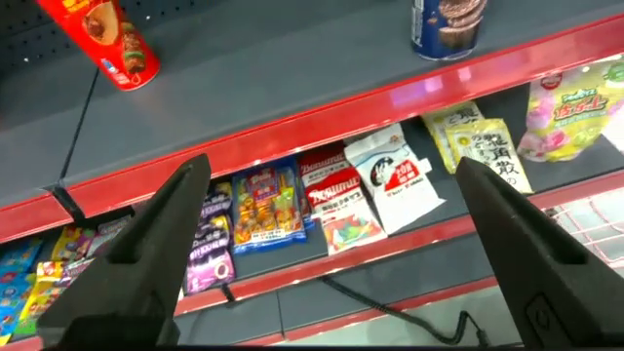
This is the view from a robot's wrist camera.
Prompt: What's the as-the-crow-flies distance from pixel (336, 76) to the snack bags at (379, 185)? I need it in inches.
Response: 15.0 inches.

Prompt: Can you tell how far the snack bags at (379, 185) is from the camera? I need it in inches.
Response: 26.8 inches.

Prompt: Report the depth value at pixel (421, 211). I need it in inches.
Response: 26.1 inches.

